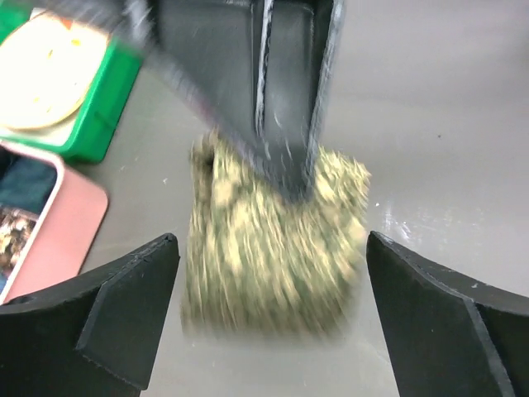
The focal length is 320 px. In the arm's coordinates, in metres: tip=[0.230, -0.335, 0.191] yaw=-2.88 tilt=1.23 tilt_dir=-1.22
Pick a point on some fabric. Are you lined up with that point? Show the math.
Fabric: pixel (274, 265)
Spot straight below the gripper: (270, 240)
Error right in the picture ≈ 0.010 m
Error up in the picture ≈ -0.016 m
Picture right, in the arm's axes = (cos(yaw), sin(yaw)) = (cos(-2.88), sin(-2.88)) = (-0.966, -0.259)
Picture up, in the arm's axes = (-sin(yaw), cos(yaw)) = (0.259, -0.966)
Move = error right × picture right + error up × picture up = 0.010 × (-0.966, -0.259) + (-0.016) × (0.259, -0.966) = (-0.014, 0.013) m
New position = tip + move = (0.230, -0.335) + (-0.014, 0.013) = (0.216, -0.322) m
Distance to move = √((-0.014)² + 0.013²) = 0.019 m
Lined up (within 0.02 m)? 0.019 < 0.02, so yes
